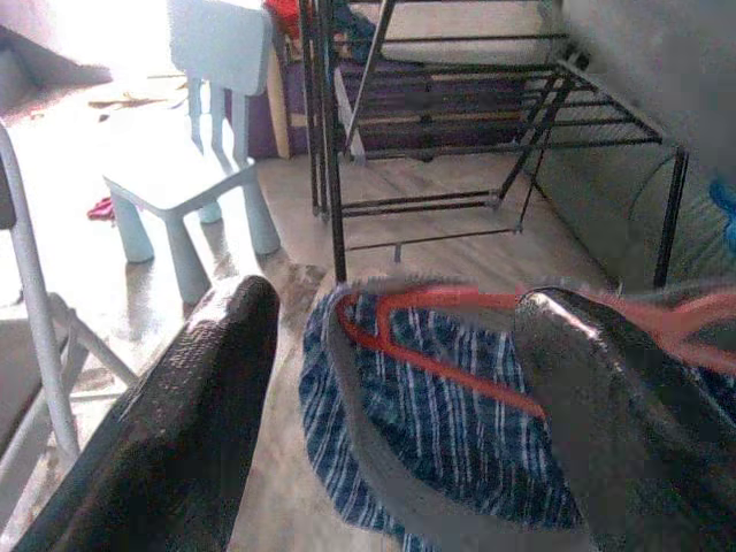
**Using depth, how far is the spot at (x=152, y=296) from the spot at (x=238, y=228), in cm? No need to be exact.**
29 centimeters.

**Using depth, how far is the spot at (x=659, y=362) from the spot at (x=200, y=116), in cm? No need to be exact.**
116 centimeters.

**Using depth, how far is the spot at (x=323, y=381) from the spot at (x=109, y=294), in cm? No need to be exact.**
96 centimeters.

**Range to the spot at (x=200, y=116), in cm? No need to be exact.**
107 centimeters.

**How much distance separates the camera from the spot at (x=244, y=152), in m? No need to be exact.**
1.02 meters.

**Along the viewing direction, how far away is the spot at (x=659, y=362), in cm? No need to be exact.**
7 centimeters.

